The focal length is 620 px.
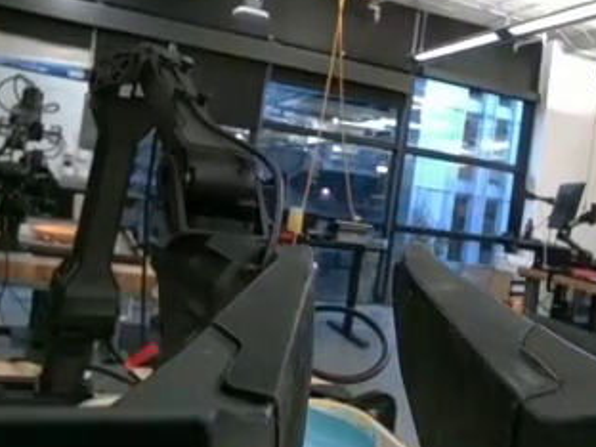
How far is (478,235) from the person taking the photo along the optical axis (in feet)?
18.617

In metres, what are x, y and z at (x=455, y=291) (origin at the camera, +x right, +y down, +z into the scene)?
(0.022, 0.009, 0.086)

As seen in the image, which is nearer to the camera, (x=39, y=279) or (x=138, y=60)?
(x=138, y=60)

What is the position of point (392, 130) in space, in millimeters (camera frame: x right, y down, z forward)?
(815, -802, 5314)

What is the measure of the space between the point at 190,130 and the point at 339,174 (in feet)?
15.462

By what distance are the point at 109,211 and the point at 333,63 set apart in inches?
183.68

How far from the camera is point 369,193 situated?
17.359 ft

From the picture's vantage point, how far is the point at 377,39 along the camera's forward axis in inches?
206.51

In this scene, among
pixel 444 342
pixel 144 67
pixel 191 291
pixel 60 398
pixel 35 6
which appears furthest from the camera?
pixel 35 6

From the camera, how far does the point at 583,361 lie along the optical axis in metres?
0.067

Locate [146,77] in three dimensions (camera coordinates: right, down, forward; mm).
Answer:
(-143, -138, 580)

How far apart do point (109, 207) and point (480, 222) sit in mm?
5324

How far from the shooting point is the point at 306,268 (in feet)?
0.313

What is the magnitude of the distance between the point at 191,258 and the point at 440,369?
0.394 m

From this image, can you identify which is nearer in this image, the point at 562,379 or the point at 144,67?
the point at 562,379

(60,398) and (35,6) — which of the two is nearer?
(60,398)

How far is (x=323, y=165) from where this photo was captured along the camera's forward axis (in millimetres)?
5152

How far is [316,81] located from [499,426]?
5180 millimetres

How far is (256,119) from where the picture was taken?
16.382 ft

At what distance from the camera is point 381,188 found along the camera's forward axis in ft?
17.444

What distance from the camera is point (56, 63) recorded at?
450.6cm

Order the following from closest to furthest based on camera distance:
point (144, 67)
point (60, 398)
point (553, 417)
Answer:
point (553, 417), point (144, 67), point (60, 398)

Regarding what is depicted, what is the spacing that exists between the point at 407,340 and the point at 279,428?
3.6cm
